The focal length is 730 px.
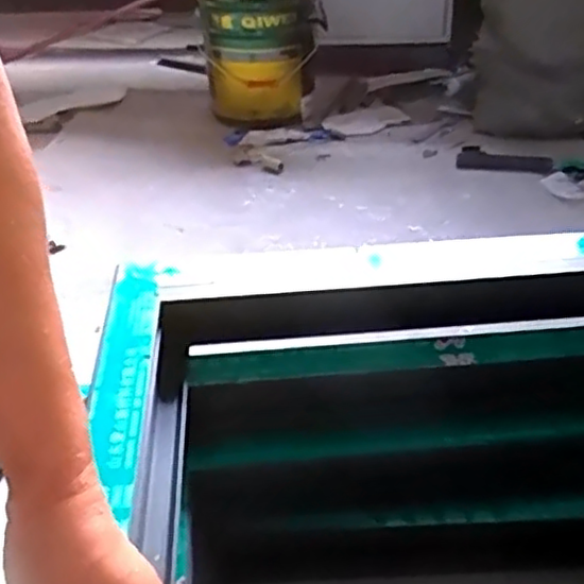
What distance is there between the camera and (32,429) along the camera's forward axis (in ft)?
1.120

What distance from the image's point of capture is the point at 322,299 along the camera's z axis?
688 millimetres

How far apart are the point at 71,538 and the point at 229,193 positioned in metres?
1.271

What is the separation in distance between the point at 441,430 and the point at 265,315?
0.649ft

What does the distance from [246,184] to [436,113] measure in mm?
671

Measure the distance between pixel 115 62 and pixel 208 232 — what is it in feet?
3.967

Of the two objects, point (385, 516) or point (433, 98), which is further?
point (433, 98)

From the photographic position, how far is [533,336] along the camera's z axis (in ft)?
2.332

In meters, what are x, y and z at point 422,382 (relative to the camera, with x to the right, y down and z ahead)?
(0.123, 0.086, 0.691)

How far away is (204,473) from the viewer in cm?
68.8

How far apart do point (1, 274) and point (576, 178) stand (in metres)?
1.430

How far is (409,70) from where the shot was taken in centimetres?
206.9

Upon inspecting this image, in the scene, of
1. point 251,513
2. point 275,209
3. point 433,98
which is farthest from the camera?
point 433,98

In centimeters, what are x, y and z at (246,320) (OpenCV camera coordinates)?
(-4.2, 2.6, 68.6)

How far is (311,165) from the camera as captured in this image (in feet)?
5.526

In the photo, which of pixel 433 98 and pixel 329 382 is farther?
pixel 433 98

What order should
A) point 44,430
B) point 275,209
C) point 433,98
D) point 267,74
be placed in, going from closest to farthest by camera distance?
1. point 44,430
2. point 275,209
3. point 267,74
4. point 433,98

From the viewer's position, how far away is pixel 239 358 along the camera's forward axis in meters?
0.691

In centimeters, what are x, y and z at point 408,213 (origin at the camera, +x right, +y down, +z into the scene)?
(23.7, -16.0, 148.1)

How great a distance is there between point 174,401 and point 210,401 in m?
0.068

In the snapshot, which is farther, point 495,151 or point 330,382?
point 495,151

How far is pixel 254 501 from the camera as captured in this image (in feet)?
2.249

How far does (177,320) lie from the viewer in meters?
0.668
